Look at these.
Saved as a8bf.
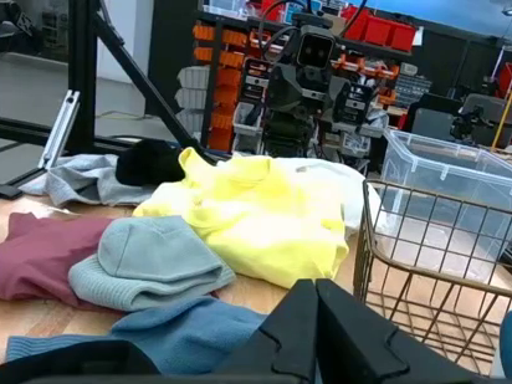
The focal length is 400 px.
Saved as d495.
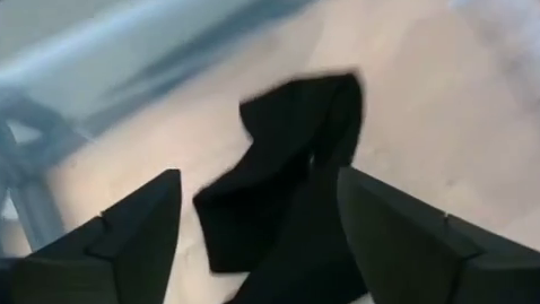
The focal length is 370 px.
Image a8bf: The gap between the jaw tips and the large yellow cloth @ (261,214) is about 353 mm.
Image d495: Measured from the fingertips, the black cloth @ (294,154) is 157 mm away.
